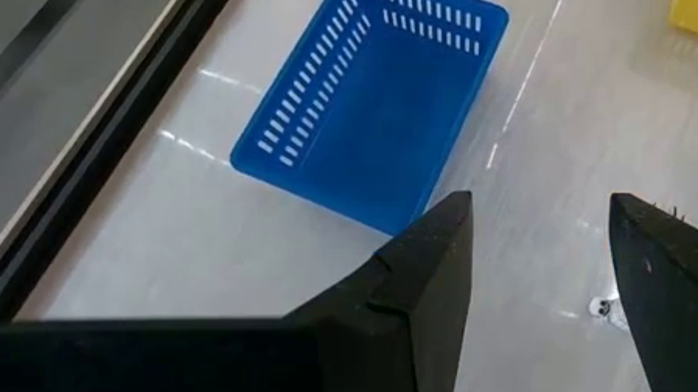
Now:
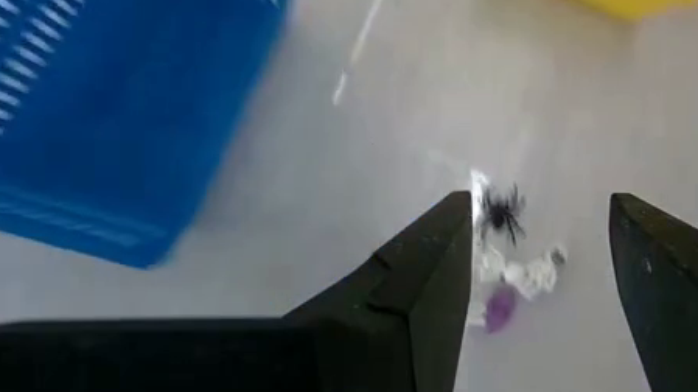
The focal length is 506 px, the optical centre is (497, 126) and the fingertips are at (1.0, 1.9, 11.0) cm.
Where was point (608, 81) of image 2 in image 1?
out of view
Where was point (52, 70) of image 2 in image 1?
[333, 106]
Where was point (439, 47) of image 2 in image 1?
[603, 88]
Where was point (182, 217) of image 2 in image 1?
[407, 212]
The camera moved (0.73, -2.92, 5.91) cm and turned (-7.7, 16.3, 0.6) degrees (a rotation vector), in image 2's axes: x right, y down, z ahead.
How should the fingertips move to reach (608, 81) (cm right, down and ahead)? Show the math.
Same point in image 1: out of view, so can't triangulate
Depth ≈ 32.7 cm
Right of the camera = (x − centre x) × depth / focal length = (608 − 497) × 32.7 / 506 = 7.2 cm
Down from the camera = (y − centre y) × depth / focal length = (81 − 126) × 32.7 / 506 = -2.9 cm
From the fingertips = (right, down, depth) − fingertips = (7.2, -2.9, 32.7) − (1.0, 1.9, 11.0) = (6.2, -4.8, 21.7) cm
If I closed now, would that point be between the fingertips? no
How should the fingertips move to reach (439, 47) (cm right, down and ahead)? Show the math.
Same point in image 1: (603, 88)
Lens distortion: small
Without the rotation = (603, 88) rotated by (7.7, -16.3, -0.6) degrees = (457, 19)
Shift in y = 19 − 47 = -28 px
Pixels from centre = 19 − 126 = -107 px
Depth = (focal length × move down − pixels from centre × move ahead) / shift = (506 × (-2.92) − (-107) × 5.91) / (-28) = (-1477.52 − (-632.37)) / (-28) = -845.15 / (-28) = 30.2 cm
Right of the camera = (x − centre x) × depth / focal length = (439 − 497) × 30.2 / 506 = -3.5 cm
Down from the camera = (y − centre y) × depth / focal length = (47 − 126) × 30.2 / 506 = -4.7 cm
From the fingertips = (right, down, depth) − fingertips = (-3.5, -4.7, 30.2) − (1.0, 1.9, 11.0) = (-4.5, -6.6, 19.2) cm
If I closed now, would that point be between the fingertips? no
